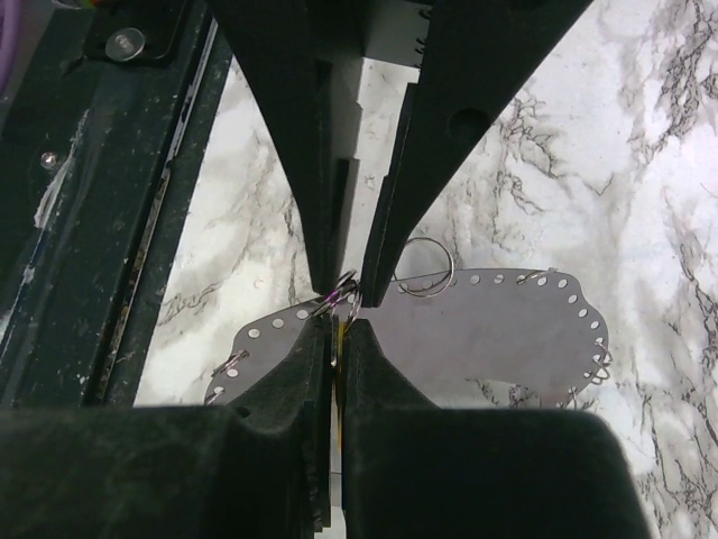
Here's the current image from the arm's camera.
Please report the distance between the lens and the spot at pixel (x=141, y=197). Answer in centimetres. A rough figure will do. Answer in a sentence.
I'd estimate 29 cm.
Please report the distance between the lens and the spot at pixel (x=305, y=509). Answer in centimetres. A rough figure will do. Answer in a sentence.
I'd estimate 7 cm.
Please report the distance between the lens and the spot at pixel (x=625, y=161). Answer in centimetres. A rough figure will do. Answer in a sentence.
I'd estimate 26 cm.
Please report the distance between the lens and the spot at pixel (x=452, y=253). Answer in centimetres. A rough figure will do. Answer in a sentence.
I'd estimate 25 cm.
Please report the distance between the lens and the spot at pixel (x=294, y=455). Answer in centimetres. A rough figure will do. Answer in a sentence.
I'd estimate 6 cm.
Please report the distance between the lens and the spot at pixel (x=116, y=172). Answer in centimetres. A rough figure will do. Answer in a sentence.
I'd estimate 30 cm.
